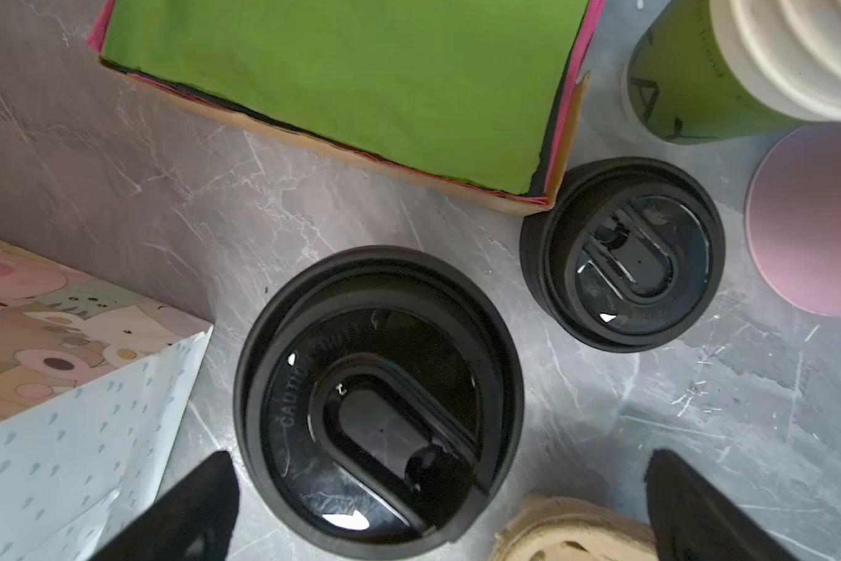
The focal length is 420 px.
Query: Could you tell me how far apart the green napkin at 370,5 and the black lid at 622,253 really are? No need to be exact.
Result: 16 centimeters
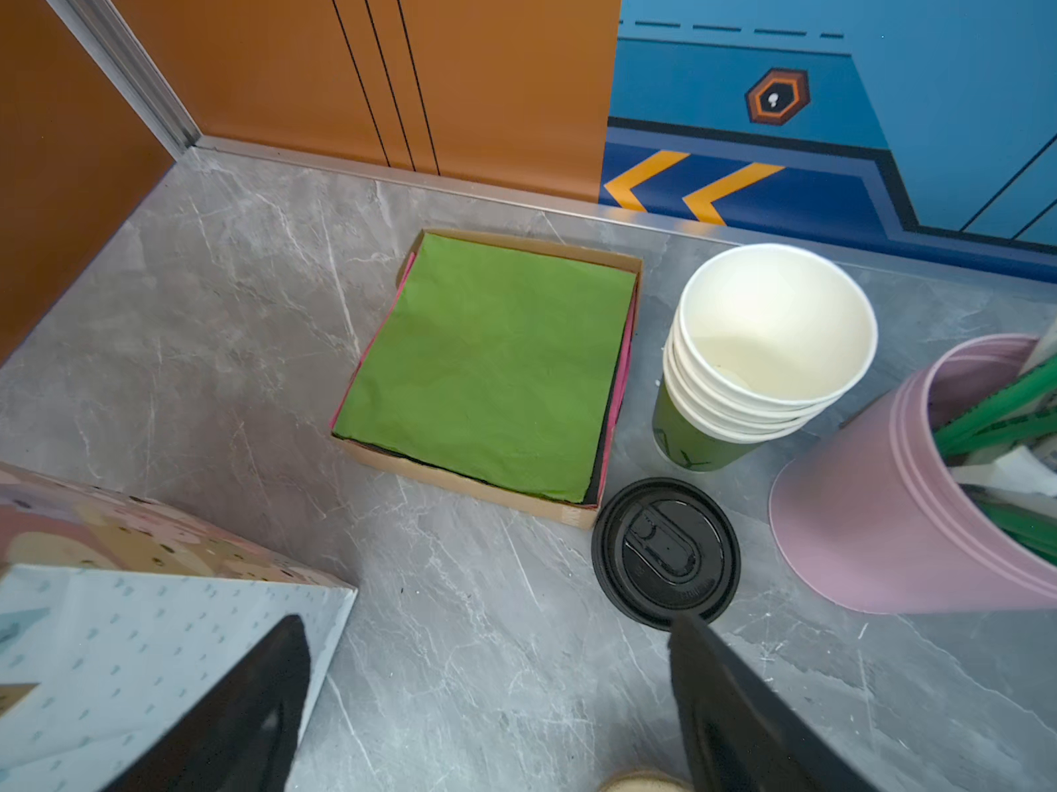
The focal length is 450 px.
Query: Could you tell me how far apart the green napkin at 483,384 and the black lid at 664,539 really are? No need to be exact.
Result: 17 centimeters
